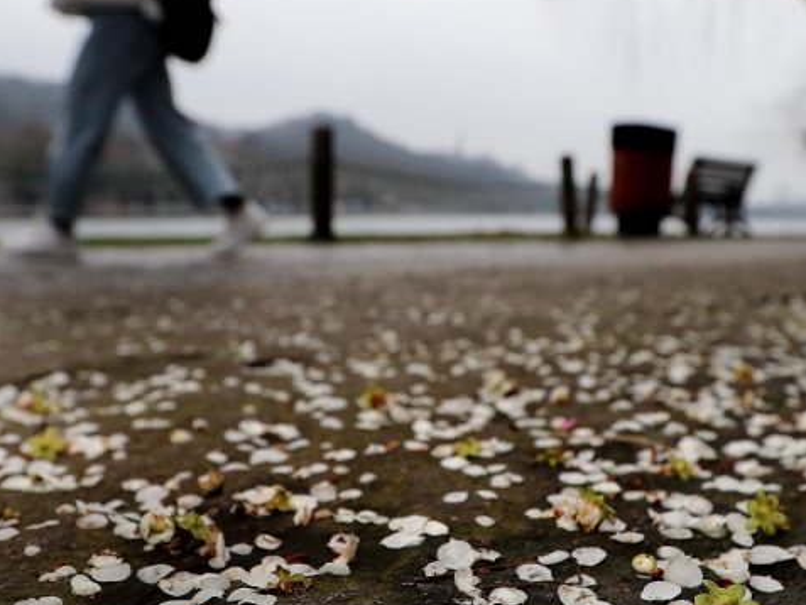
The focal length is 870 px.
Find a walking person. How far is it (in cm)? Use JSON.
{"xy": [122, 39], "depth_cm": 305.2}
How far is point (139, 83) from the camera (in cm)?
320.6
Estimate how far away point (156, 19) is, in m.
3.105
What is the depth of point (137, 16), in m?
3.072
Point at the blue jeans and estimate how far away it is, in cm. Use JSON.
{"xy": [98, 102], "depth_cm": 306.0}
